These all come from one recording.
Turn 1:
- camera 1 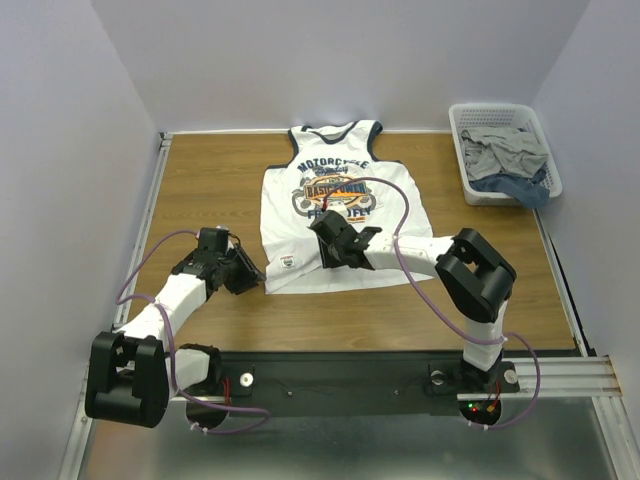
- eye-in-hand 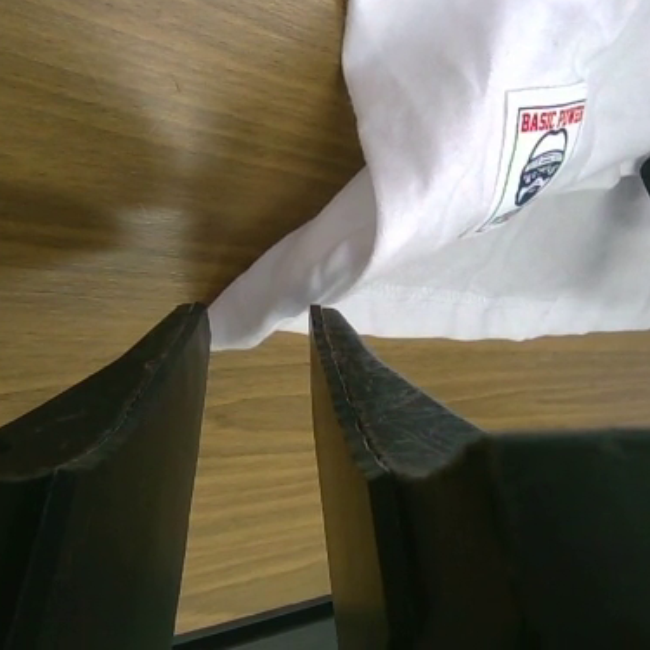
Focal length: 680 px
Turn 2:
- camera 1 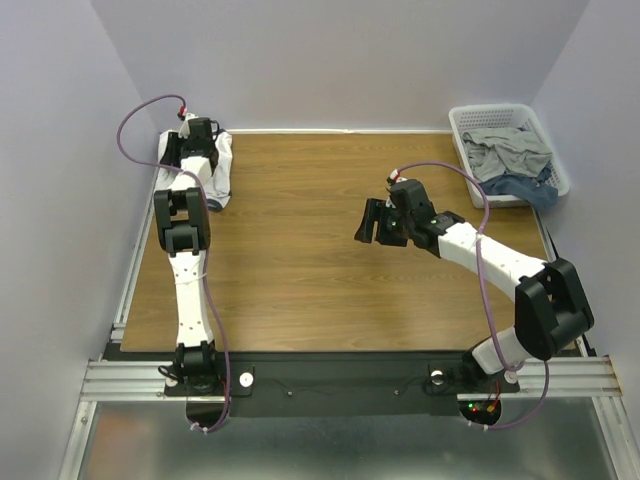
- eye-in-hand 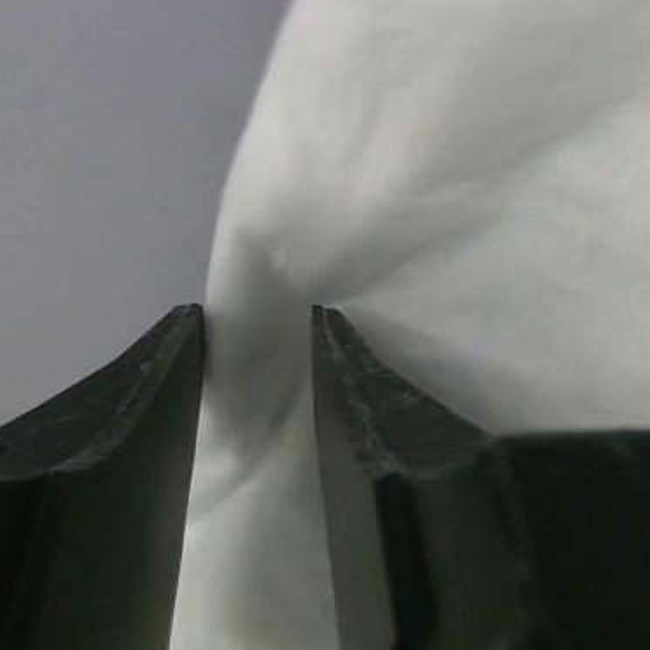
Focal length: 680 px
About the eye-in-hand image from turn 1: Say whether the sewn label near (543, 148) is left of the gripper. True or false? False.
